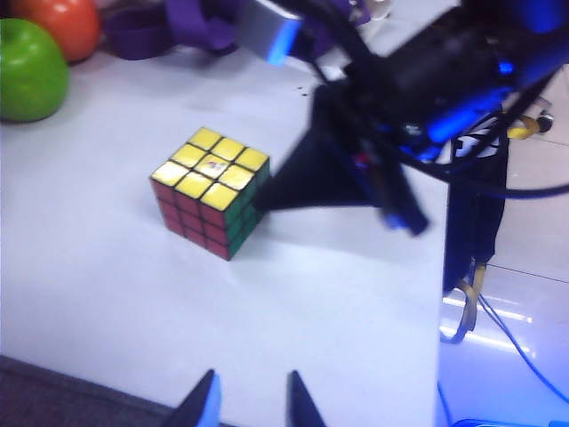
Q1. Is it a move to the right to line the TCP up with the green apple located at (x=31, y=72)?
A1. no

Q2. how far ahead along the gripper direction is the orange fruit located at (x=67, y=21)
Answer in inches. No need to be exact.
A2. about 13 inches

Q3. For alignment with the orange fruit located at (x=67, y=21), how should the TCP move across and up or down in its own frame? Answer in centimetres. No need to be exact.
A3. left 20 centimetres and up 5 centimetres

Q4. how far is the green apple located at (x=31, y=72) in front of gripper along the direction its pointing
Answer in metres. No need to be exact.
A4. about 0.27 metres

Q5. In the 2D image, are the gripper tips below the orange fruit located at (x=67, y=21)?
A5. yes

